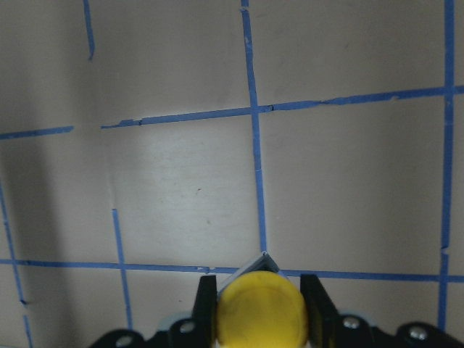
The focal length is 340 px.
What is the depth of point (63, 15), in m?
0.495
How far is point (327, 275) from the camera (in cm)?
45.7
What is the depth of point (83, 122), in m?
0.514
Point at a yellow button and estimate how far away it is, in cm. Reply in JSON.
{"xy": [262, 308], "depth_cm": 13.5}
